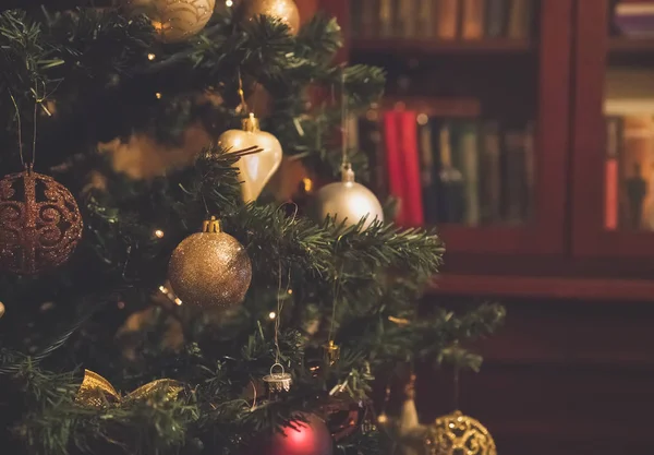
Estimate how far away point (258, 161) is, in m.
0.893
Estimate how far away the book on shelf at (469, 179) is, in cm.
153.7
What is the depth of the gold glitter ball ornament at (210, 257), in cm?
79.9
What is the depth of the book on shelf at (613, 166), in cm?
145.9
